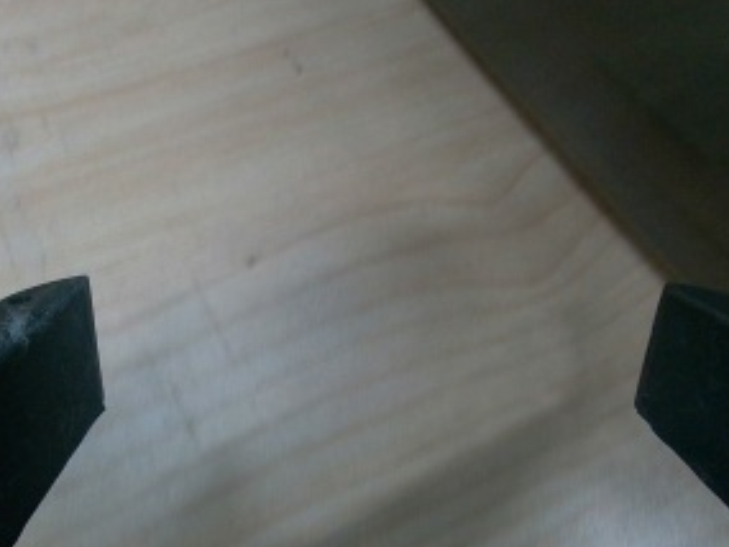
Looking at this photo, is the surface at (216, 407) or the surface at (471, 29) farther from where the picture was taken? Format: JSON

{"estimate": "surface at (471, 29)"}

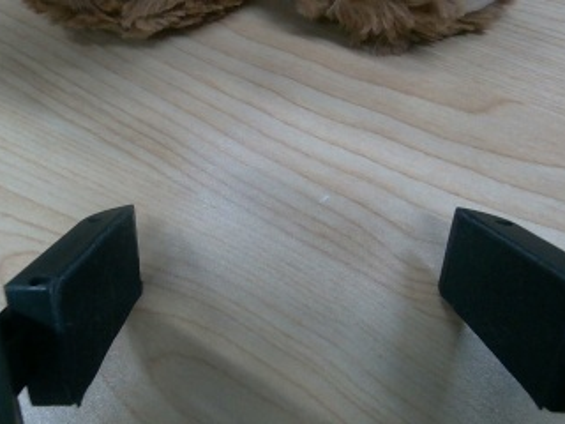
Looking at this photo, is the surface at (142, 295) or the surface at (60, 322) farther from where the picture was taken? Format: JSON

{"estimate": "surface at (142, 295)"}

